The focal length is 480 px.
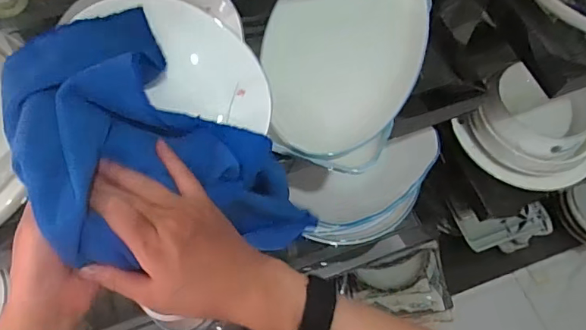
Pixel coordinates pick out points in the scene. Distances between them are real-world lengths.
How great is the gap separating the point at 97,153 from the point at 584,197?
4.935 ft

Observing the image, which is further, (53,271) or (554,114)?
(554,114)

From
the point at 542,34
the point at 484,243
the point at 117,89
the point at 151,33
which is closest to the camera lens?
the point at 117,89

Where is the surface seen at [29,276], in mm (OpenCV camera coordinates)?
(-188, 79, 336)

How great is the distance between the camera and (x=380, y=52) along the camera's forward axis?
2.040ft

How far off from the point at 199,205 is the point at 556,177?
917mm

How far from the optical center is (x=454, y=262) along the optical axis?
4.843ft

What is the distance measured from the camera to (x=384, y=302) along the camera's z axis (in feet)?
4.353

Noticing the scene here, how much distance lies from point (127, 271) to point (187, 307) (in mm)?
55

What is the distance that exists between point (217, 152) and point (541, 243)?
4.659 ft

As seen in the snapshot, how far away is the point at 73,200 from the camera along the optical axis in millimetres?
333

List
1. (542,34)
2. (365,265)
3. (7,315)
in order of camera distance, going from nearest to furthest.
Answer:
1. (7,315)
2. (542,34)
3. (365,265)

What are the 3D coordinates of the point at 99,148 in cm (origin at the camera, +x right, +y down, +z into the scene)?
(-15.6, -1.4, 37.9)

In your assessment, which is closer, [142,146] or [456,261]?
[142,146]

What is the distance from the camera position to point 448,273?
149.2 centimetres

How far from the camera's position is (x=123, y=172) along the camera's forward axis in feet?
1.268

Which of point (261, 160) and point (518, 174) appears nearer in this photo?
point (261, 160)

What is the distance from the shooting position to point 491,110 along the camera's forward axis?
0.973 meters

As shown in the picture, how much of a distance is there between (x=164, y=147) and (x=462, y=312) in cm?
170.7

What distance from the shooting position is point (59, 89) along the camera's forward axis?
373 mm

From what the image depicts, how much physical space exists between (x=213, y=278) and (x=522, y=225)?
4.430 ft

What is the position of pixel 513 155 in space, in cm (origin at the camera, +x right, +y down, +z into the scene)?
(43.6, -2.1, 97.0)

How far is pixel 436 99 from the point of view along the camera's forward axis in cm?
103.9
